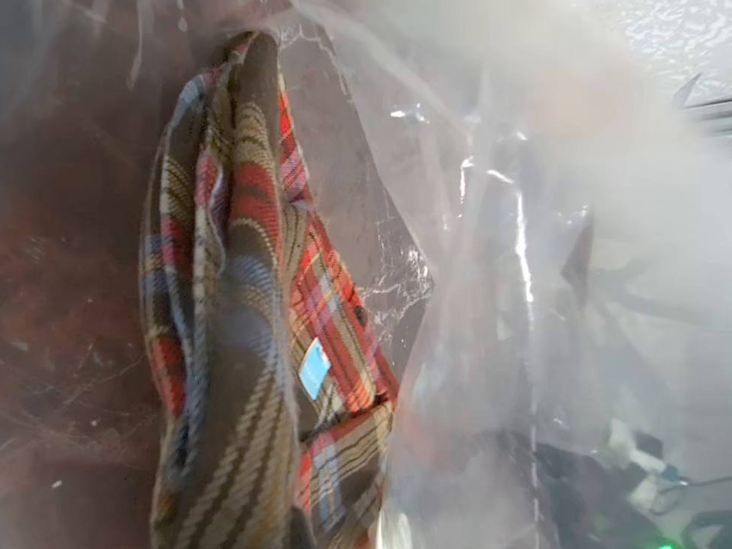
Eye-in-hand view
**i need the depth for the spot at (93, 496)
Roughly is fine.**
201 mm

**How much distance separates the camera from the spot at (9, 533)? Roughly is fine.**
175 mm

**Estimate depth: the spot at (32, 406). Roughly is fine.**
180 mm

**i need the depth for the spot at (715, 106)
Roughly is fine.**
786 mm

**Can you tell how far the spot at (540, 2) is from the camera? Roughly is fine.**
610 mm

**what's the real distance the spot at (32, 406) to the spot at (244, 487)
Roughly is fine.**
151 mm

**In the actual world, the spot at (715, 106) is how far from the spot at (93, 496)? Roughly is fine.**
879 mm

